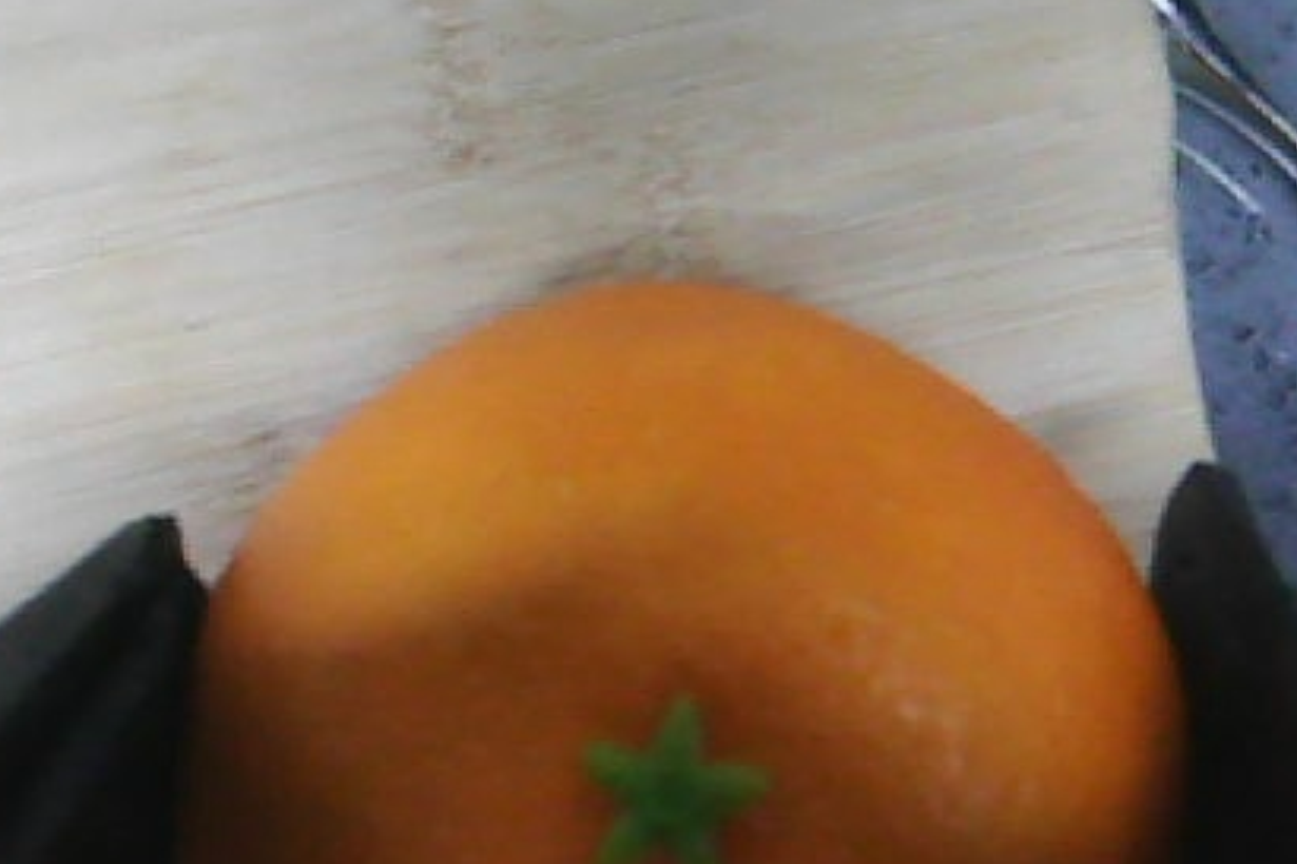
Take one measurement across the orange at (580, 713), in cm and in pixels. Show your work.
True size ~ 6.5 cm
Endpoints: (197, 713), (1178, 713)
Size in pixels = 1178 - 197 = 981 px
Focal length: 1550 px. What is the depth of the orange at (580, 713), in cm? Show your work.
Distance = focal length * true size / size in pixels = 1550 * 6.5 / 981 = 10.3 cm
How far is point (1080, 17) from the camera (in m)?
0.16
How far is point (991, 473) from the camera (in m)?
0.10
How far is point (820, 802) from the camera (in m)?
0.09
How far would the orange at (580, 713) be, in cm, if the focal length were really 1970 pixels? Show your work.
Distance = focal length * true size / size in pixels = 1970 * 6.5 / 981 = 13.1 cm
